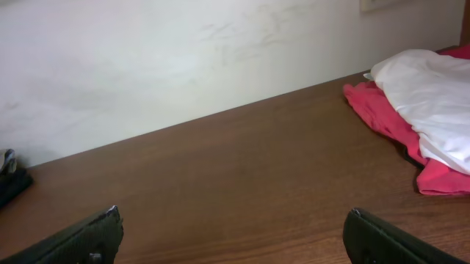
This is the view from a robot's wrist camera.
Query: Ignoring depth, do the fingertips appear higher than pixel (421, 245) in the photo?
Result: Yes.
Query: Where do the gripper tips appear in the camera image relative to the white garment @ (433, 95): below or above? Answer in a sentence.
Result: The gripper tips appear below the white garment @ (433, 95) in the camera image.
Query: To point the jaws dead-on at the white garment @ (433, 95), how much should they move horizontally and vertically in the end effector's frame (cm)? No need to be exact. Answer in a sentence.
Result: Move the gripper 32cm to the right and 3cm down.
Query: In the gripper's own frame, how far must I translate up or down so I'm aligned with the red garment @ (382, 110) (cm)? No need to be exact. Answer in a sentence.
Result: The up/down offset of the red garment @ (382, 110) from the tool axis, in the gripper's frame, is 7cm down.
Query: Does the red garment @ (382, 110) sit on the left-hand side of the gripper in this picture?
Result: No
